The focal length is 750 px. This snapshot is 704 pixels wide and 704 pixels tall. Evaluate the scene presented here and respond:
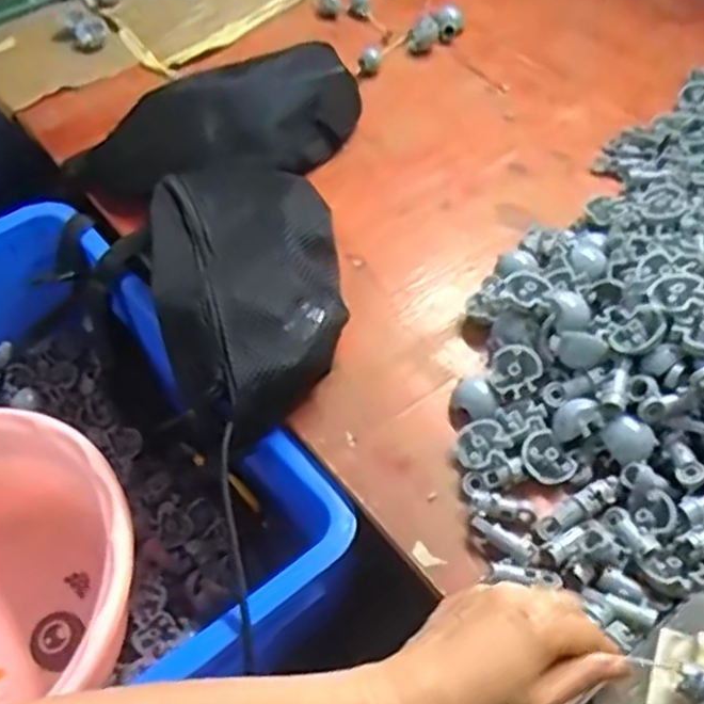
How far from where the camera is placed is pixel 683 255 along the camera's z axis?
0.570 m

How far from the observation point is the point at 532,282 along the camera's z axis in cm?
58.7

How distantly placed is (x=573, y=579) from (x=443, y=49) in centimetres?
71.1

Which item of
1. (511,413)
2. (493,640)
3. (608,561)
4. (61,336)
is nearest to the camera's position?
(493,640)

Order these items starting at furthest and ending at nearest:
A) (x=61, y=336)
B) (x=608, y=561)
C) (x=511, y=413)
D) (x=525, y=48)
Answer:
(x=525, y=48) > (x=61, y=336) > (x=511, y=413) > (x=608, y=561)

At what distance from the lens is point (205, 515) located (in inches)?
27.50

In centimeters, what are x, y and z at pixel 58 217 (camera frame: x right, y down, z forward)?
(-30.5, -13.8, 79.6)

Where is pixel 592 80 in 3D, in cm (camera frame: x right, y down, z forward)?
(28.8, -32.2, 93.9)

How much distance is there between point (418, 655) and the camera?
0.347 m

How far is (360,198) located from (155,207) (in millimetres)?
198

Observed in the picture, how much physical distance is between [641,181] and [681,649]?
0.463 m

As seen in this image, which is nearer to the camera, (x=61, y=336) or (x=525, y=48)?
(x=61, y=336)

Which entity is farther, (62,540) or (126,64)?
(126,64)

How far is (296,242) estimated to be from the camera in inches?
23.87

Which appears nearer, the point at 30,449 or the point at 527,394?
the point at 527,394

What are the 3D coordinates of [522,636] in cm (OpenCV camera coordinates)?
(7.9, 13.1, 33.5)

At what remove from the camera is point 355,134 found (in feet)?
2.664

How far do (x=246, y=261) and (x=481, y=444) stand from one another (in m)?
0.228

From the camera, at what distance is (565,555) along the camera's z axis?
463 millimetres

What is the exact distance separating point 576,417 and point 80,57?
83.7cm

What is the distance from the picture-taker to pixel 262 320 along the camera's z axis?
544 mm

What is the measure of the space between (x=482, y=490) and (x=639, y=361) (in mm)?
142

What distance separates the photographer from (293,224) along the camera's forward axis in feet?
2.019
